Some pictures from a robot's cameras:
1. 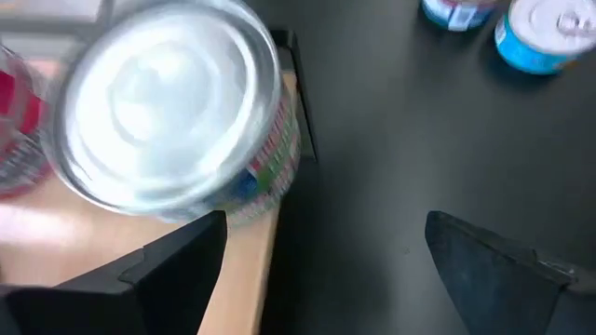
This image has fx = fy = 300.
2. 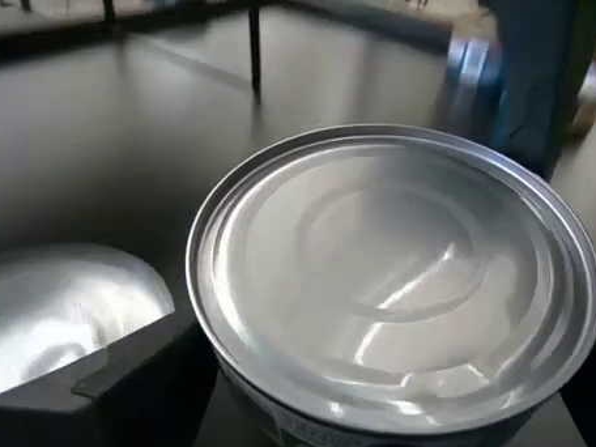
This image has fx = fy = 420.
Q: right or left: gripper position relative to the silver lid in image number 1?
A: Right
